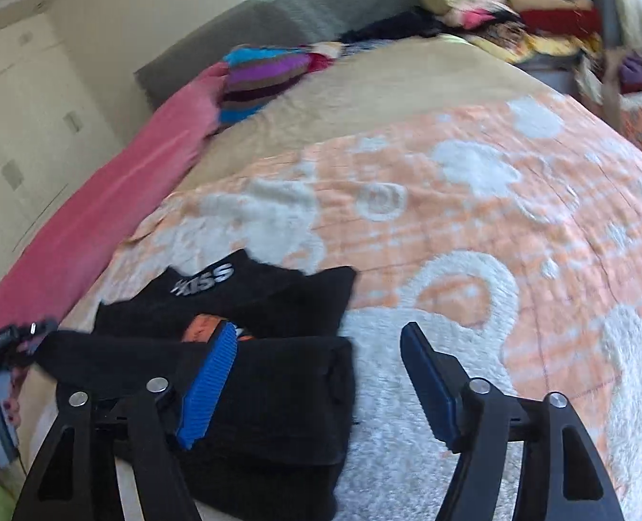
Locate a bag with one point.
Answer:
[631,82]

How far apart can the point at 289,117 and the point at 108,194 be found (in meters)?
0.527

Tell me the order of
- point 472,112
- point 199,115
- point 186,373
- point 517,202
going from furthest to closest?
point 199,115 > point 472,112 > point 517,202 > point 186,373

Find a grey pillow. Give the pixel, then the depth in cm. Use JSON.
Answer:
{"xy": [297, 15], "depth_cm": 130.1}

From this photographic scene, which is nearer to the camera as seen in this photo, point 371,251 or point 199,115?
point 371,251

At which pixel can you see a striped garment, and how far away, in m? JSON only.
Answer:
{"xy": [263, 72], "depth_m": 0.898}

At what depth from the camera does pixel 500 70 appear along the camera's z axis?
0.500 m

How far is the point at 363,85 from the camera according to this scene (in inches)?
28.15

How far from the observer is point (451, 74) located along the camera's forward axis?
563 mm

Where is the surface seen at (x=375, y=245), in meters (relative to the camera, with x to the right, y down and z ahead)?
(0.053, -0.015, 0.281)

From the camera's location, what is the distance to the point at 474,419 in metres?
0.062

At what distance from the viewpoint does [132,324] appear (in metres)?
0.310

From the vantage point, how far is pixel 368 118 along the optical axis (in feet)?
1.715

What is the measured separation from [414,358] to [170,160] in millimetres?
825

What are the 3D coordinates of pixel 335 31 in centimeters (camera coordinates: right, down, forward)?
(9.1, -133.6, 133.0)

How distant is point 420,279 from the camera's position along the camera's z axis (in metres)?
0.232

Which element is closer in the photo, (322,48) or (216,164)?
(216,164)

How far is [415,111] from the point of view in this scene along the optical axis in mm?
470

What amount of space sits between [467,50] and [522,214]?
834 millimetres

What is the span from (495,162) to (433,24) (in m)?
1.334
